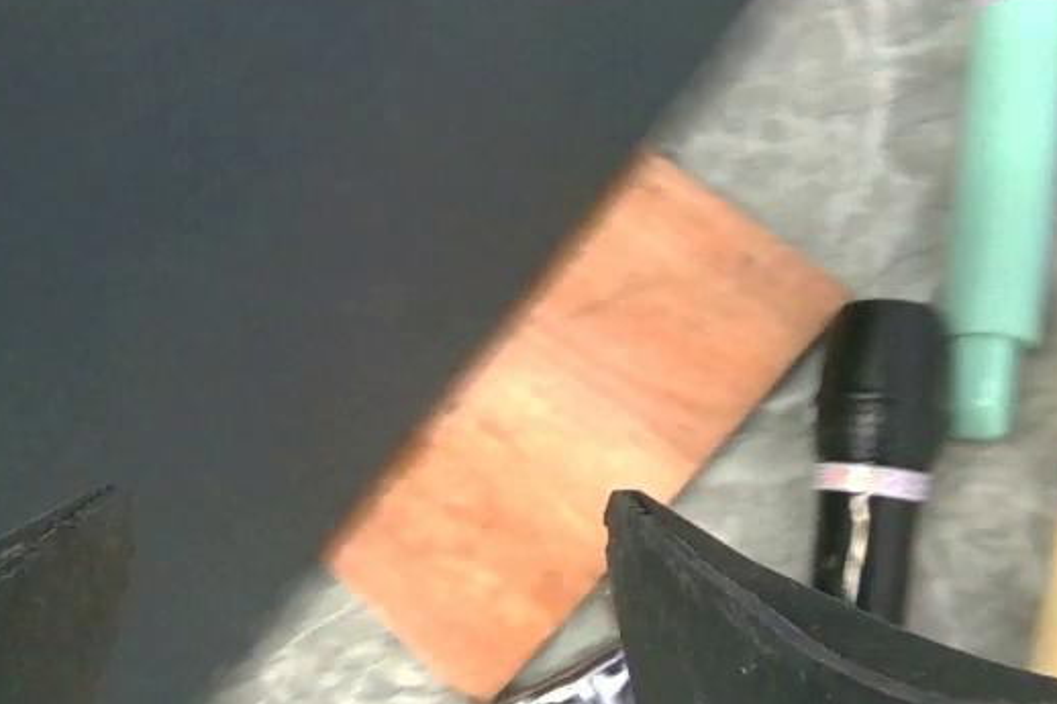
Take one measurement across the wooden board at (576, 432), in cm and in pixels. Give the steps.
Actual size ≈ 22.0 cm
Edges: (404, 644), (748, 221)
Size in the image = √((748 − 404)² + (644 − 221)²) = 545 px
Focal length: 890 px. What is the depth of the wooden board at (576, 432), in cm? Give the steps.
Distance from the camera = focal length × actual size ÷ size in the image = 890 × 22.0 ÷ 545 = 35.9 cm
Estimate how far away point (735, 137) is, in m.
0.381
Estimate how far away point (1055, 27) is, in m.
0.329
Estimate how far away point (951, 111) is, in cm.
36.3
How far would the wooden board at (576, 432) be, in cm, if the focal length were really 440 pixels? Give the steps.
Distance from the camera = focal length × actual size ÷ size in the image = 440 × 22.0 ÷ 545 = 17.8 cm
